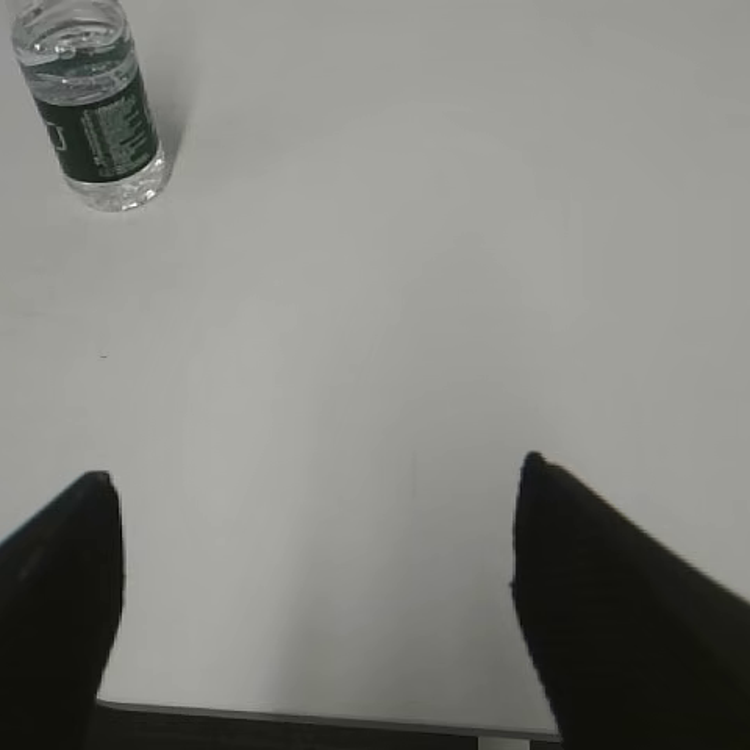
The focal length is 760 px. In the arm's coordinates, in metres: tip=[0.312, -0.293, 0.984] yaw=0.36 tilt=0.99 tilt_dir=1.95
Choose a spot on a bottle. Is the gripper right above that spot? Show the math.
Bottle: at (74, 46)
Going straight down, the gripper lands at: (324, 707)
Error right in the picture ≈ -0.121 m
Error up in the picture ≈ 0.294 m
Picture right, in the arm's axes = (cos(yaw), sin(yaw)) = (cos(0.36), sin(0.36)) = (0.936, 0.352)
Picture up, in the arm's axes = (-sin(yaw), cos(yaw)) = (-0.352, 0.936)
Move = error right × picture right + error up × picture up = -0.121 × (0.936, 0.352) + 0.294 × (-0.352, 0.936) = (-0.217, 0.233) m
New position = tip + move = (0.312, -0.293) + (-0.217, 0.233) = (0.095, -0.060) m
Length of the move = √((-0.217)² + 0.233²) = 0.318 m
Lined up (within 0.02 m)? 0.318 ≥ 0.02, so no
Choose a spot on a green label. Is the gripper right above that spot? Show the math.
Green label: at (105, 139)
Going straight down, the gripper lands at: (324, 707)
Error right in the picture ≈ -0.116 m
Error up in the picture ≈ 0.282 m
Picture right, in the arm's axes = (cos(yaw), sin(yaw)) = (cos(0.36), sin(0.36)) = (0.936, 0.352)
Picture up, in the arm's axes = (-sin(yaw), cos(yaw)) = (-0.352, 0.936)
Move = error right × picture right + error up × picture up = -0.116 × (0.936, 0.352) + 0.282 × (-0.352, 0.936) = (-0.208, 0.223) m
New position = tip + move = (0.312, -0.293) + (-0.208, 0.223) = (0.104, -0.070) m
Length of the move = √((-0.208)² + 0.223²) = 0.305 m
Lined up (within 0.02 m)? 0.305 ≥ 0.02, so no
